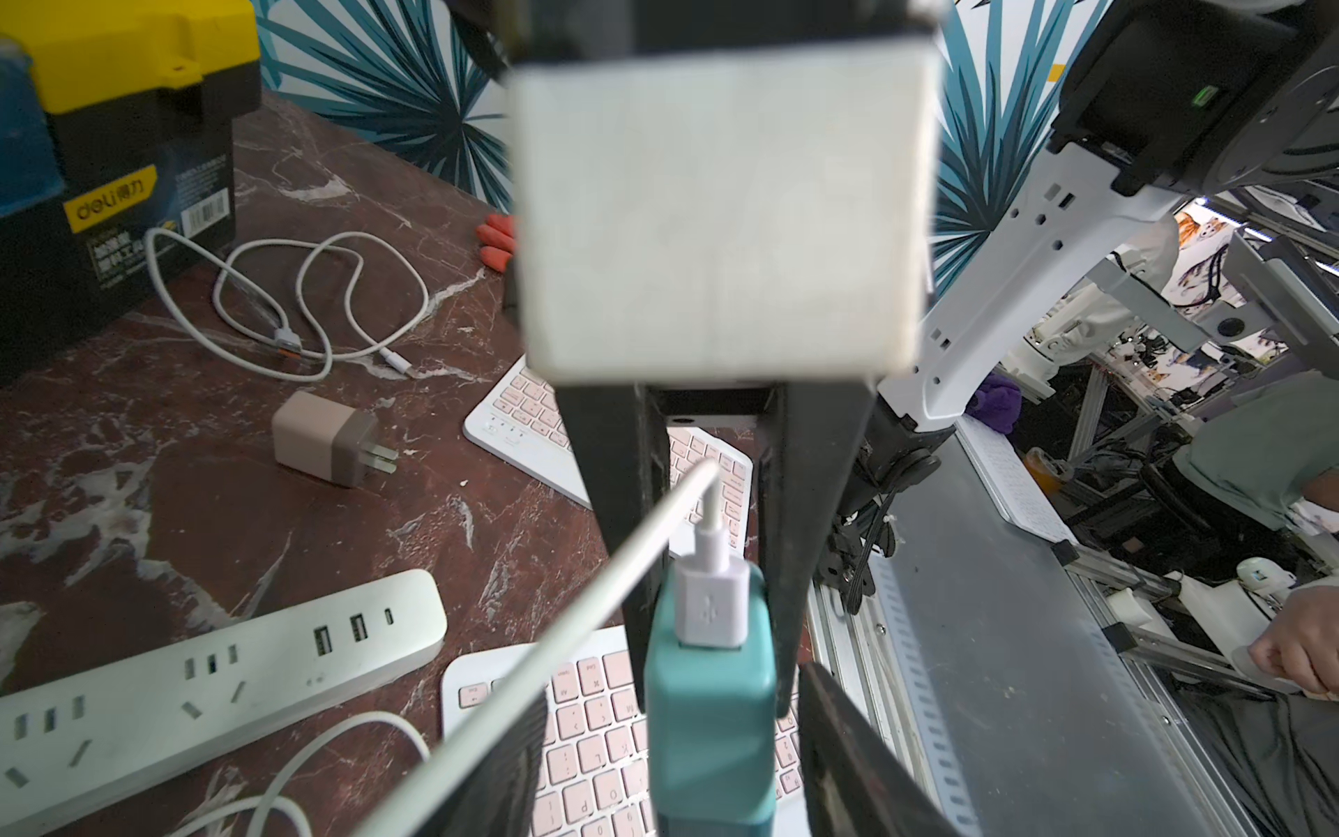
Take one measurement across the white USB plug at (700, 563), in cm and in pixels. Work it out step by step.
True size ≈ 1.4 cm
Opposite edges: (674, 563), (747, 563)
Size in the image = 747 − 674 = 73 px
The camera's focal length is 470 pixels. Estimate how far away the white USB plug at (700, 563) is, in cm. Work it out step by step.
Distance = focal length × true size / size in the image = 470 × 1.4 / 73 = 9.0 cm
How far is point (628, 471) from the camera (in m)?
0.105
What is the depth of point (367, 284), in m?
0.397
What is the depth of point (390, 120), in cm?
57.4
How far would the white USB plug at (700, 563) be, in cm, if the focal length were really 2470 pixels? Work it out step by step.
Distance = focal length × true size / size in the image = 2470 × 1.4 / 73 = 47.4 cm
